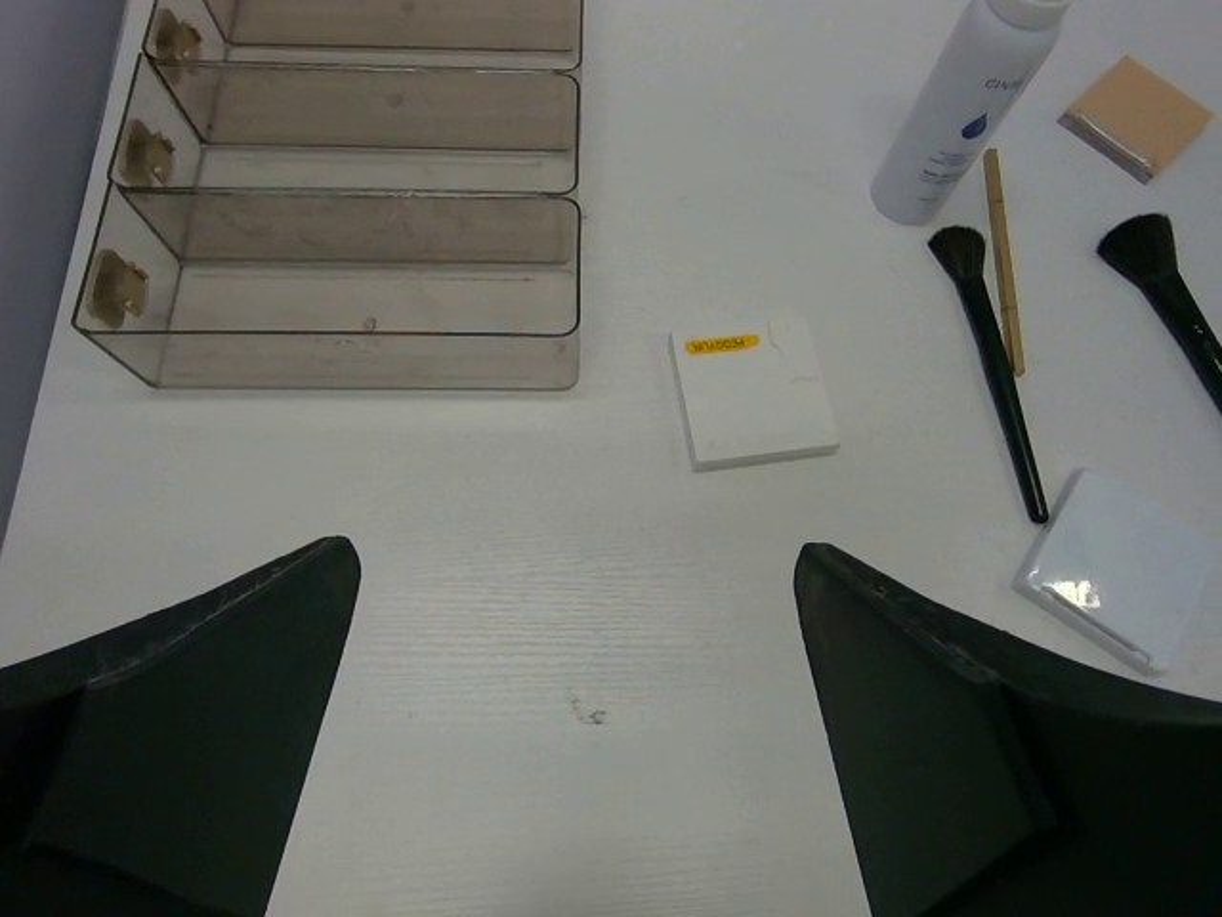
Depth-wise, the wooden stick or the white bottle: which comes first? the white bottle
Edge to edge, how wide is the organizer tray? 9.5 cm
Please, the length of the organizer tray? 23.7 cm
